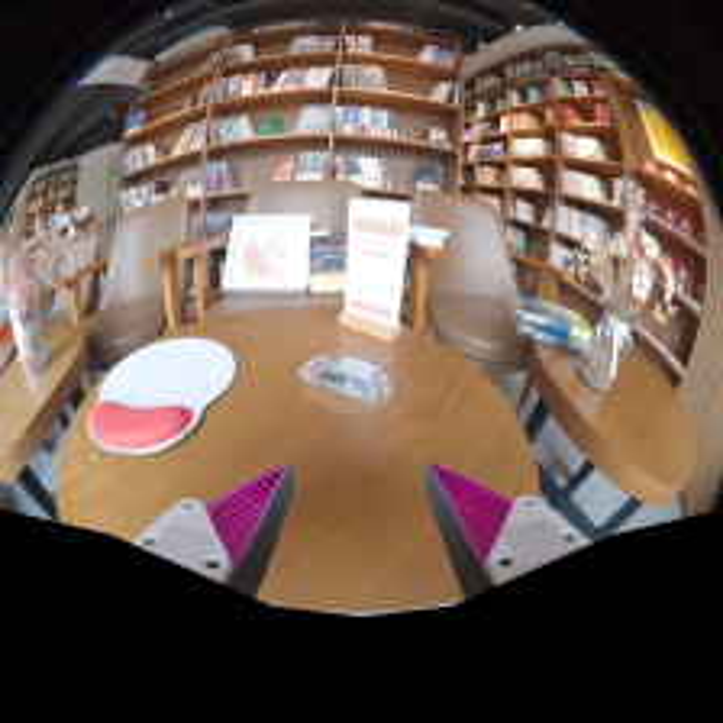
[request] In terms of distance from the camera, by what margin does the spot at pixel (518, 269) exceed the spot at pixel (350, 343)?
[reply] It's 86.2 inches deeper.
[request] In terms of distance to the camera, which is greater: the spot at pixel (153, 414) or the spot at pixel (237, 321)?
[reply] The spot at pixel (237, 321) sits farther back.
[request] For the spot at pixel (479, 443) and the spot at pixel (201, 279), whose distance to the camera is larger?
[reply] That would be the spot at pixel (201, 279).
